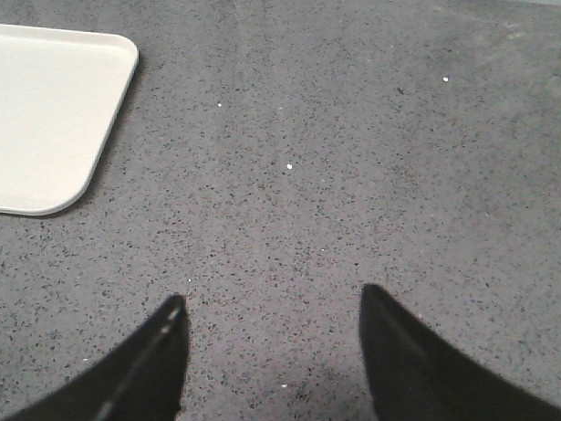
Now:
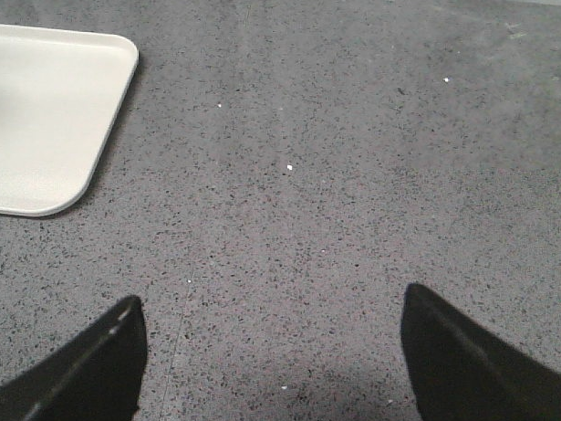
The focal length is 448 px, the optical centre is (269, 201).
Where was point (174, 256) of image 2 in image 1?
[174, 255]
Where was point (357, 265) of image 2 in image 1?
[356, 264]
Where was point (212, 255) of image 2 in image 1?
[212, 254]
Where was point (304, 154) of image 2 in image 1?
[303, 154]
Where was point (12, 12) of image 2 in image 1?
[12, 12]
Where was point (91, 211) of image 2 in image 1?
[91, 210]
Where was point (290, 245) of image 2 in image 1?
[290, 244]
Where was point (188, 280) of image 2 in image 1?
[188, 279]
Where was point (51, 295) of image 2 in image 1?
[52, 294]
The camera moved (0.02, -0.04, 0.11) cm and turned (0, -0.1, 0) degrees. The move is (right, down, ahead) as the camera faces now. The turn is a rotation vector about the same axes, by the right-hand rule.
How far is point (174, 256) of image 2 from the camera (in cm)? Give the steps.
In image 1: (174, 255)
Lens distortion: small
With the camera's turn undone = (174, 255) rotated by (0, 0.1, 0) degrees = (175, 255)
Parallax in x = 175 - 174 = 1 px, too small to triangulate
Estimated depth ≈ 33.0 cm
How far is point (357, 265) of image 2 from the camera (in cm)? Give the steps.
In image 1: (356, 264)
Lens distortion: small
With the camera's turn undone = (356, 264) rotated by (0, 0.1, 0) degrees = (357, 264)
Parallax in y = 264 - 265 = -1 px, too small to triangulate
Estimated depth ≈ 33.2 cm
